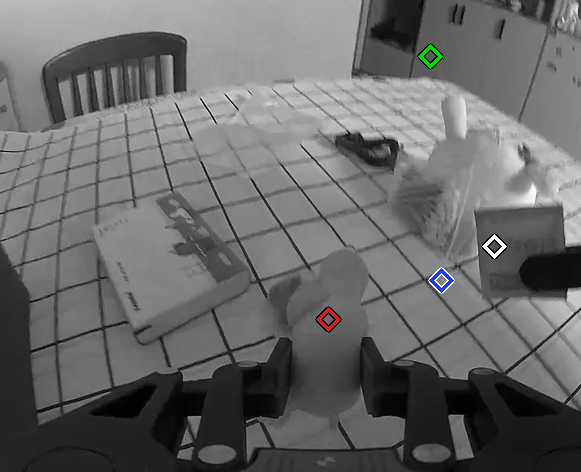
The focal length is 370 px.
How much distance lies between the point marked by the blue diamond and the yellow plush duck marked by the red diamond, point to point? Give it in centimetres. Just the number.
16

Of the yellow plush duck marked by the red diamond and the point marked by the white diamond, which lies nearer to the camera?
yellow plush duck marked by the red diamond

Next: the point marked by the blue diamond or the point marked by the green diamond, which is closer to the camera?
point marked by the blue diamond

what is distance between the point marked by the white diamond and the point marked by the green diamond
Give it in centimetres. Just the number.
271

